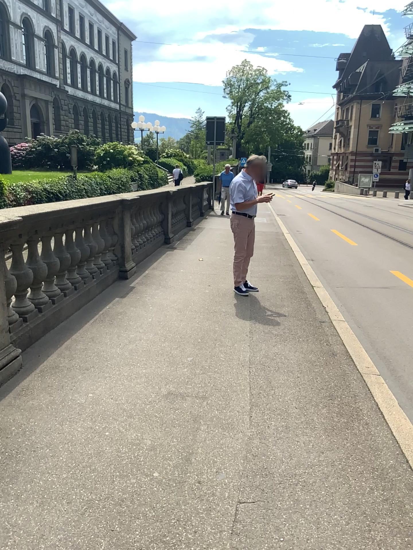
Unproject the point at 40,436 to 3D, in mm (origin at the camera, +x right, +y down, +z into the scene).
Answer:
(-875, 889, 2434)

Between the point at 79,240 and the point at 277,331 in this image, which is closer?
the point at 277,331

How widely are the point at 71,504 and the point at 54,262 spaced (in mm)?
2429

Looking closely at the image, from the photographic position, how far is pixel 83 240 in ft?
15.6

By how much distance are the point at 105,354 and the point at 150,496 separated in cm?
160

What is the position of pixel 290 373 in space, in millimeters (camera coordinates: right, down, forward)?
(629, 780, 3402)

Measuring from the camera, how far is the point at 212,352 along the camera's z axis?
3.73 m

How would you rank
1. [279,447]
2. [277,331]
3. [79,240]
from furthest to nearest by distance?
[79,240], [277,331], [279,447]

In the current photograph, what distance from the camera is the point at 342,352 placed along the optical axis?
3838mm

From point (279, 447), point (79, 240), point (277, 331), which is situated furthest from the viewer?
point (79, 240)

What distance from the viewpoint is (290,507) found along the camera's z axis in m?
2.05

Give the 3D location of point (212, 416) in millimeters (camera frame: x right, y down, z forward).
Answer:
(44, 891, 2760)

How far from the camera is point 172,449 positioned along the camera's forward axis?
242 centimetres

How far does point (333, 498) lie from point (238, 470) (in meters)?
0.46

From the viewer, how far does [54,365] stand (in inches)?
128

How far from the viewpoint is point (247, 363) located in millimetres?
3561

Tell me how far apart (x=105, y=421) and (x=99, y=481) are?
515mm

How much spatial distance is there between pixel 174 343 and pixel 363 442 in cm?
175

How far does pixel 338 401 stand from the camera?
3.01m

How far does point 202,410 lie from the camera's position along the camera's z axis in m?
2.82

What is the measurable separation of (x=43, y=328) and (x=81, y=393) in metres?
1.11
